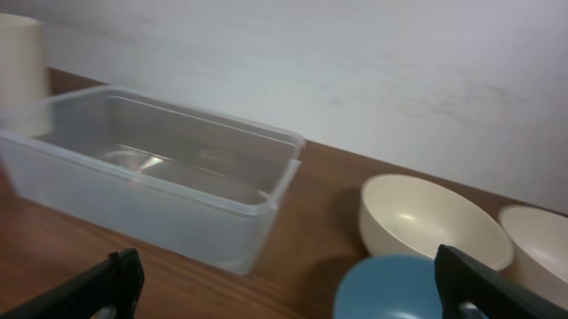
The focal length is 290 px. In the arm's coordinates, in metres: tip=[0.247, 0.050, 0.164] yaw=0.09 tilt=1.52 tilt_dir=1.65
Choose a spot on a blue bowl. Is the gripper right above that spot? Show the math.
Blue bowl: at (387, 291)
Going straight down, the gripper lands: below the picture
Error right in the picture ≈ 0.127 m
Error up in the picture ≈ 0.118 m
Picture right, in the arm's axes = (cos(yaw), sin(yaw)) = (cos(0.09), sin(0.09)) = (0.996, 0.090)
Picture up, in the arm's axes = (-sin(yaw), cos(yaw)) = (-0.090, 0.996)
Move = error right · picture right + error up · picture up = 0.127 · (0.996, 0.090) + 0.118 · (-0.090, 0.996) = (0.116, 0.129) m
New position = tip + move = (0.247, 0.050) + (0.116, 0.129) = (0.363, 0.179) m
Length of the move = √(0.116² + 0.129²) = 0.173 m
Lined up (within 0.02 m)? 0.173 ≥ 0.02, so no
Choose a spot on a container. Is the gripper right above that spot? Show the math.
Container: at (172, 173)
Going straight down, the gripper lands: below the picture
Error right in the picture ≈ -0.142 m
Error up in the picture ≈ 0.313 m
Picture right, in the arm's axes = (cos(yaw), sin(yaw)) = (cos(0.09), sin(0.09)) = (0.996, 0.090)
Picture up, in the arm's axes = (-sin(yaw), cos(yaw)) = (-0.090, 0.996)
Move = error right · picture right + error up · picture up = -0.142 · (0.996, 0.090) + 0.313 · (-0.090, 0.996) = (-0.170, 0.299) m
New position = tip + move = (0.247, 0.050) + (-0.170, 0.299) = (0.077, 0.349) m
Length of the move = √((-0.170)² + 0.299²) = 0.344 m
Lined up (within 0.02 m)? 0.344 ≥ 0.02, so no
